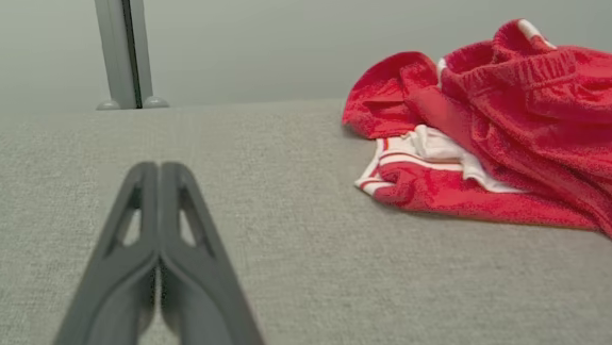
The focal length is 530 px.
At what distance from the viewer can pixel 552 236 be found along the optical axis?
0.32 meters

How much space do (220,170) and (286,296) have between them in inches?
4.67

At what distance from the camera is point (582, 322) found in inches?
10.65

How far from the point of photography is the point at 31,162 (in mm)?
348

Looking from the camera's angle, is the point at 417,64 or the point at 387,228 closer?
the point at 387,228

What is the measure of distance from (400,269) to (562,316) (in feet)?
0.23

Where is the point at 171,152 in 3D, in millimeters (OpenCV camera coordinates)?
(-96, -15, 368)

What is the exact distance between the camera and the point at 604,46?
2.584 feet

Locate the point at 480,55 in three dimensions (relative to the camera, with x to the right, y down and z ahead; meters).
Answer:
(0.119, -0.084, 0.409)

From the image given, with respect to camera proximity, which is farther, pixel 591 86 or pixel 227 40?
pixel 227 40

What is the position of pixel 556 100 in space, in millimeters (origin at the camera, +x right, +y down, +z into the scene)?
(123, -38, 304)

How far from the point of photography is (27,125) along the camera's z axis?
412 millimetres

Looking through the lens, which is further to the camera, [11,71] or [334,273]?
[11,71]

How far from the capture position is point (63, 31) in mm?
657

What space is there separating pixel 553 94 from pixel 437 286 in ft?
0.38

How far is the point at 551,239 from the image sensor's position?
1.040ft

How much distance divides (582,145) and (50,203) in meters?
0.30

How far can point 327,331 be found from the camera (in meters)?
0.24

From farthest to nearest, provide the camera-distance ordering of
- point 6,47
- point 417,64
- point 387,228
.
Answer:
1. point 6,47
2. point 417,64
3. point 387,228

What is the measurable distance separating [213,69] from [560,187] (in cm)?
50.3

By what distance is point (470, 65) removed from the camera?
1.345 feet

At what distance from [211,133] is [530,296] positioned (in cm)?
22.7

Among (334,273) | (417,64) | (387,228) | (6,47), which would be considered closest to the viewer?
(334,273)
